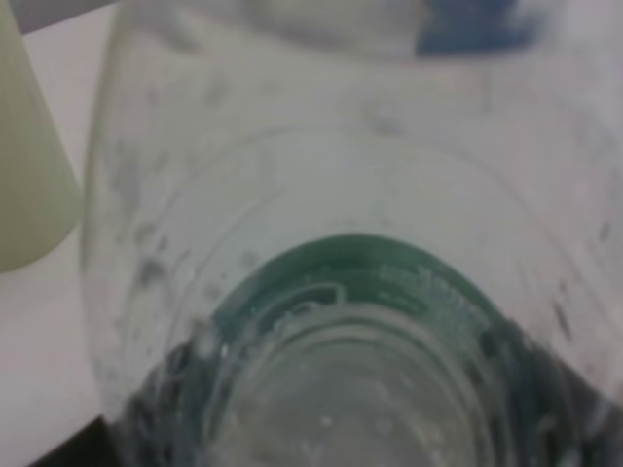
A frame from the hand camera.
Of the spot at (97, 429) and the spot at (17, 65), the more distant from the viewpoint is the spot at (17, 65).
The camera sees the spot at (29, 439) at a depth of 110 millimetres.
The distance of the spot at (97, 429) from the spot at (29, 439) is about 34 millimetres.
